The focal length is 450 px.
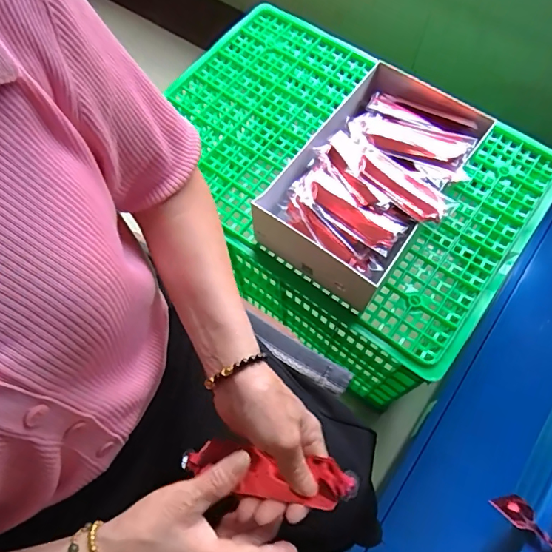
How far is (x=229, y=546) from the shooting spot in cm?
32.2

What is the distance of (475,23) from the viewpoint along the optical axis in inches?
41.34

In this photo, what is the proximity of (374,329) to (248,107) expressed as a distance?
46.1 cm

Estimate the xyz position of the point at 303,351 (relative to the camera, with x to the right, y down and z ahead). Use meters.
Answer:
(0.034, 0.092, 0.546)

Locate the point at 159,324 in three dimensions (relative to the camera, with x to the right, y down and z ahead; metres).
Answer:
(-0.105, 0.044, 0.406)

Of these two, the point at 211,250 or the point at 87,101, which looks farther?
the point at 211,250

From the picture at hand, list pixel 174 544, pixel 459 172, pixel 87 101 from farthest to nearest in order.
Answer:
pixel 459 172 → pixel 174 544 → pixel 87 101

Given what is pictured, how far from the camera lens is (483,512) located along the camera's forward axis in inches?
30.09

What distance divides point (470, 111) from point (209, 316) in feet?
1.696

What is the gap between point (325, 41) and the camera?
85.2 centimetres

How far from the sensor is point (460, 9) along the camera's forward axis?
3.449ft

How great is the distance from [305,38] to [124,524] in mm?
856

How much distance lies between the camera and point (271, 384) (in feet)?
1.106

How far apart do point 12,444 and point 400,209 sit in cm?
50.1

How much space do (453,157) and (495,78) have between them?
0.688m

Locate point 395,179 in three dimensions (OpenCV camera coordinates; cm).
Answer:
(16.2, -13.1, 60.8)

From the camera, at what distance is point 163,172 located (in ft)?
1.172

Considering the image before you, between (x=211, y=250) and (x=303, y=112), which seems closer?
(x=211, y=250)

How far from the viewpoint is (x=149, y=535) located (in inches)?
11.91

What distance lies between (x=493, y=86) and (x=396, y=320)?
82.1 centimetres

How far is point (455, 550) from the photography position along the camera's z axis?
0.761 metres

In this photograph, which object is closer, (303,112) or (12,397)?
(12,397)

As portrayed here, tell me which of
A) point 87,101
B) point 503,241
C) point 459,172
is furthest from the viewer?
point 503,241
